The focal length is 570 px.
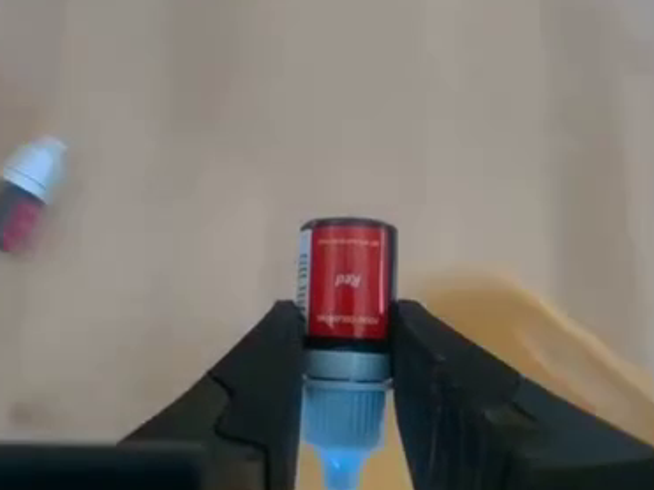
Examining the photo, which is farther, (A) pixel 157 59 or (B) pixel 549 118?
(B) pixel 549 118

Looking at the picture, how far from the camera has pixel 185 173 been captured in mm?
245

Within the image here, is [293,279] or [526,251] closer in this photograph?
[293,279]

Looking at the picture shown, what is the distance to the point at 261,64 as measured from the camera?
263 millimetres

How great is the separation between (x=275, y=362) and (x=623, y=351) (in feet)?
0.862

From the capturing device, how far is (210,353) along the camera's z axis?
0.766 ft

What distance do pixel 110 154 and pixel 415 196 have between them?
0.458 feet

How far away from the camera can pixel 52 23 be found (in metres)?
0.240

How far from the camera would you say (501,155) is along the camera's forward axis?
29.0cm

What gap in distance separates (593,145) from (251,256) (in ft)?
0.621

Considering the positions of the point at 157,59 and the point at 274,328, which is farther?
the point at 157,59

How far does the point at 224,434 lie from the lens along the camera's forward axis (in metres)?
0.059

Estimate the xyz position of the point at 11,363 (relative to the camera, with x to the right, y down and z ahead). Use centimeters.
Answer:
(-12.2, 4.6, 21.1)

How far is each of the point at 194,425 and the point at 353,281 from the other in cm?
4.7

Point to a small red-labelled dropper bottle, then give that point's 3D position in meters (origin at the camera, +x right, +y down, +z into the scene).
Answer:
[348,286], at (0.003, 0.007, 0.101)

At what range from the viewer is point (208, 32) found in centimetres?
25.9

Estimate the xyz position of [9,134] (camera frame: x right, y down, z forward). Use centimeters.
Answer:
(-13.2, -4.6, 22.7)

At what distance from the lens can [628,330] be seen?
294mm
